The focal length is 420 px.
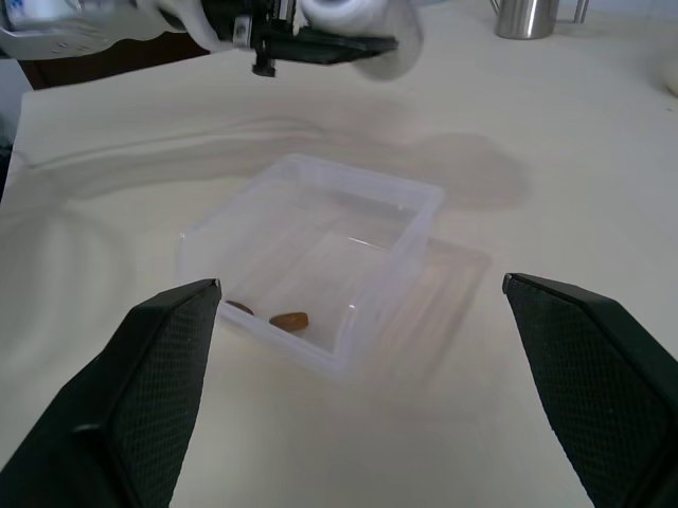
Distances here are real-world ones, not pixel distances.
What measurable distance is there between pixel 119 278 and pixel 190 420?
208mm

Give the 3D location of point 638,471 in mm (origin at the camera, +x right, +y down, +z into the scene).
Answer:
(45, 33, 60)

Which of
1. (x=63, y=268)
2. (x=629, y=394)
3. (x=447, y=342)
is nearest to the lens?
(x=629, y=394)

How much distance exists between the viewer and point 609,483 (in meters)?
0.07

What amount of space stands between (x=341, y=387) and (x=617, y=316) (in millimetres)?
132

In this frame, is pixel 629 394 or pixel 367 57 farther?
pixel 367 57

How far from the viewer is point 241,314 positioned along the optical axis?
0.707 feet

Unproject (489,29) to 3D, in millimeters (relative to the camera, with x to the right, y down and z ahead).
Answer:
(242, -328, 626)

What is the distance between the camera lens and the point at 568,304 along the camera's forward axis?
0.08m

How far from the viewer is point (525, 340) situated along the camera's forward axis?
0.09 metres

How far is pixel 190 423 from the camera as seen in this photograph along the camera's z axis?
0.08 m

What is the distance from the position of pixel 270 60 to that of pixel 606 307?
24.3 centimetres

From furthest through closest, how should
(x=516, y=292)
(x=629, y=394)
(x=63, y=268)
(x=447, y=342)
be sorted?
(x=63, y=268), (x=447, y=342), (x=516, y=292), (x=629, y=394)

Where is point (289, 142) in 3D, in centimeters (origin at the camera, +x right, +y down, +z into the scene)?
(-3.6, -9.6, 38.3)

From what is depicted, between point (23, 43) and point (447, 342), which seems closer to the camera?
point (447, 342)

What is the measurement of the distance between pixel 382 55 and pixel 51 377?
0.25 metres

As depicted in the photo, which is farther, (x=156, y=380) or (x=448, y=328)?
(x=448, y=328)

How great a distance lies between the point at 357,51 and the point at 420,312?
15.0 cm

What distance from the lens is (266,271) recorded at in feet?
0.82

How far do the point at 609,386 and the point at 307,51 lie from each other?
0.23m

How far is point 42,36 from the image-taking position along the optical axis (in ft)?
0.95

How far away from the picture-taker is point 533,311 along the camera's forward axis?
9.1 cm

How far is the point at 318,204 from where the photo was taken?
11.63 inches
